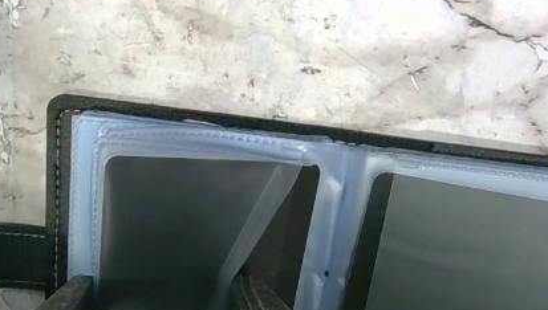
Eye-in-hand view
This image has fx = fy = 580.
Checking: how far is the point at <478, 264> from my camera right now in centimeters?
~14.9 centimetres.

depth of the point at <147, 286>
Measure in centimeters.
~14.9 centimetres.

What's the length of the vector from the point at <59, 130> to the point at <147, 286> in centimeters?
~5.0 centimetres.

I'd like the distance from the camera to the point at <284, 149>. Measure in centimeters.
~14.9 centimetres.

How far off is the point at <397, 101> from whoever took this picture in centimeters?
~15.1 centimetres.

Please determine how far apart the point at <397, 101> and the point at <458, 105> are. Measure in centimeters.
~1.4 centimetres.

